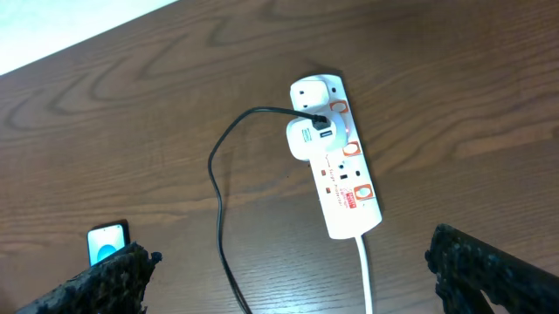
**Question:** For pixel (x=442, y=214) and pixel (x=166, y=17), whose distance to the camera is larger?
**Answer:** pixel (x=166, y=17)

**Question:** Quick one: pixel (x=101, y=215) nearer the lens than pixel (x=506, y=142)? Write 1 for yes and 0 for no.
**Answer:** 0

**Question:** I'm wondering how far pixel (x=439, y=132) is from pixel (x=166, y=17). Answer in meters. Number only.
**Answer:** 0.453

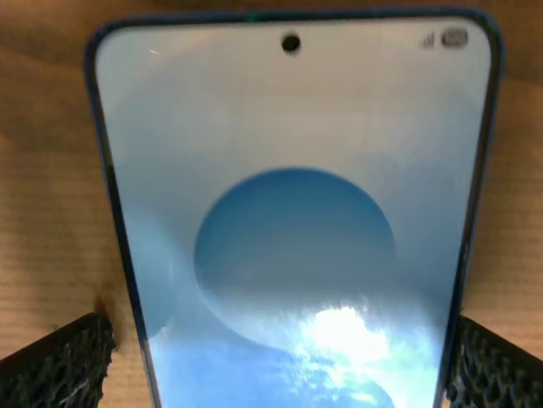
**Question:** I'm wondering how far pixel (x=481, y=366) is from pixel (x=388, y=180). Answer in meters. Number only.
**Answer:** 0.044

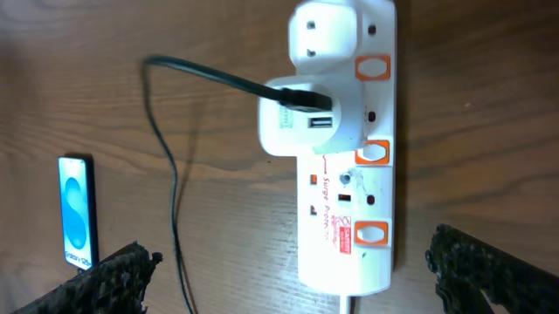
**Question:** I'm wondering how far pixel (x=201, y=153) is from pixel (x=190, y=149). Answer in meters. Number only.
**Answer:** 0.014

